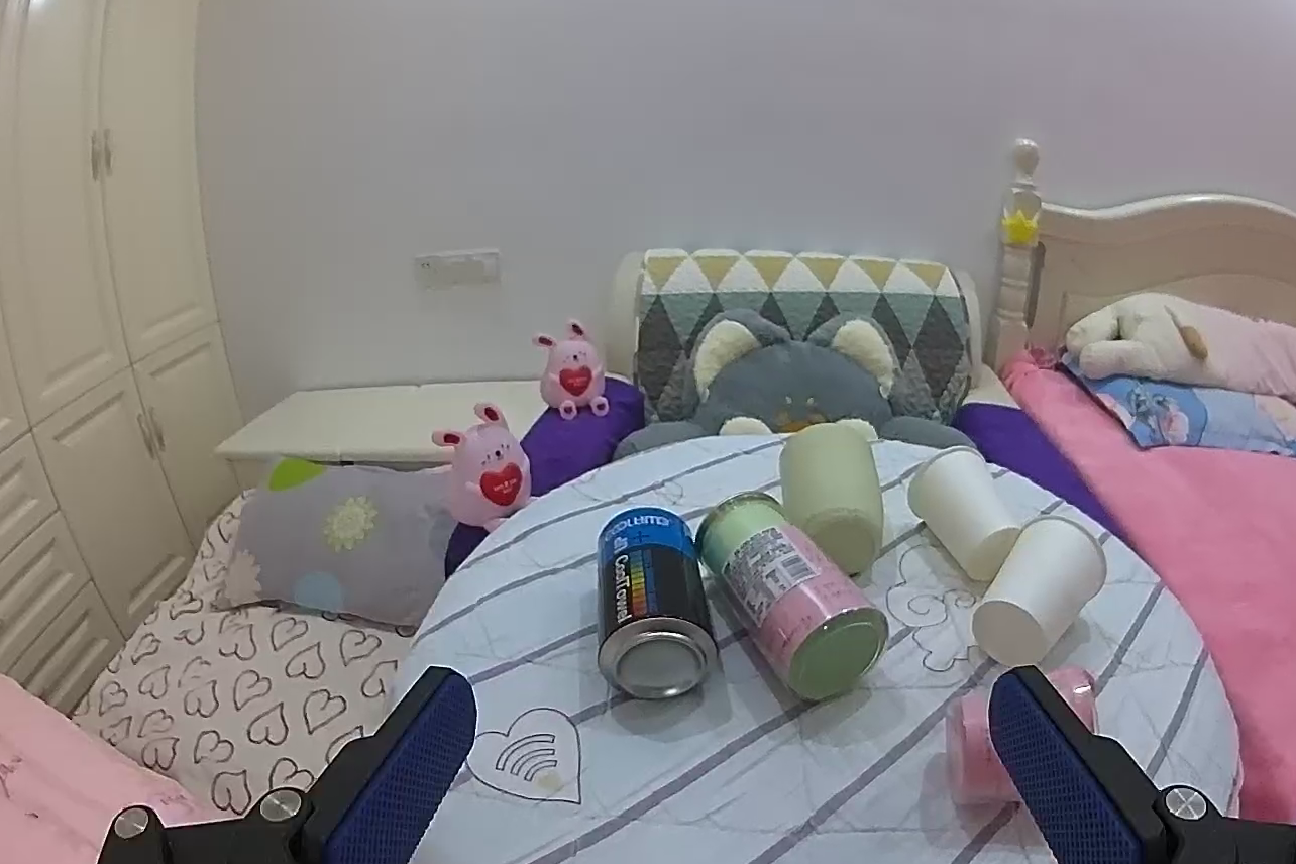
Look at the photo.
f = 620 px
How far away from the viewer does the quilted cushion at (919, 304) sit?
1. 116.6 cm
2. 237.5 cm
1
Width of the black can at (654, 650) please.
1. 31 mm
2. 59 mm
2
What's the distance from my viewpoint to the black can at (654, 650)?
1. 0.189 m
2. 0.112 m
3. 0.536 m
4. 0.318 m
4
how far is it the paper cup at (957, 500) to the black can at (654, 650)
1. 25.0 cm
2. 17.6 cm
1
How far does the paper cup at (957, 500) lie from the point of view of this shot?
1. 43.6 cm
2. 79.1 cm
1
